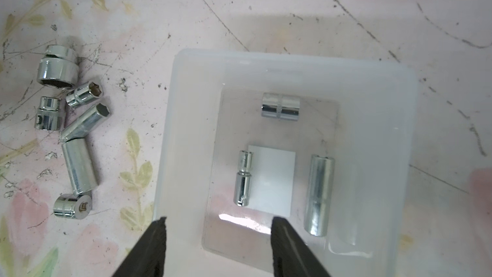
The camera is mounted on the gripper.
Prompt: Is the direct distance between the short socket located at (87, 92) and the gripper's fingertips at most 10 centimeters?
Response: no

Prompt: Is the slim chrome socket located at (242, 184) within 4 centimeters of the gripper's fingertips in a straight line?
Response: no

